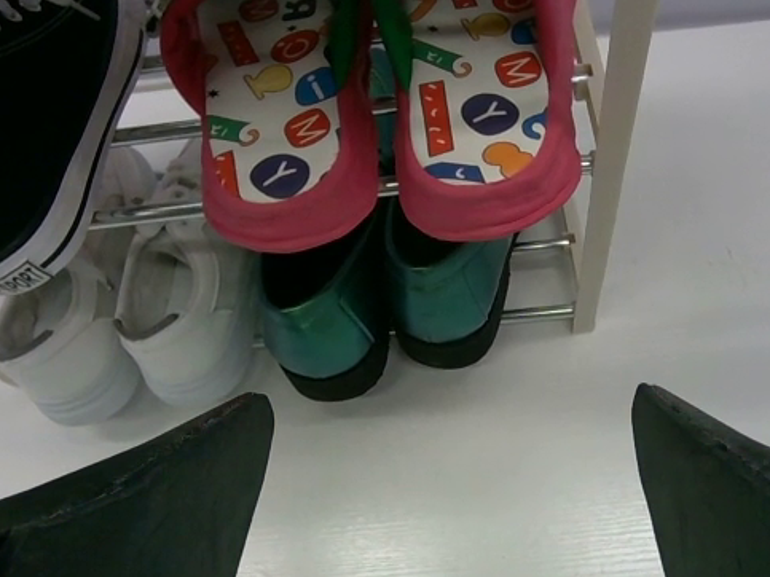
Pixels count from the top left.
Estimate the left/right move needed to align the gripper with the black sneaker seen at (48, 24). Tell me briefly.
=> Probably 211 millimetres to the left.
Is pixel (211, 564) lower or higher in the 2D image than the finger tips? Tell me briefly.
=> In the 2D image, pixel (211, 564) appears lower than the finger tips.
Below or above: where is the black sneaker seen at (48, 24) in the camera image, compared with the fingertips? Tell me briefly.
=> In the camera image, the black sneaker seen at (48, 24) is above the fingertips.
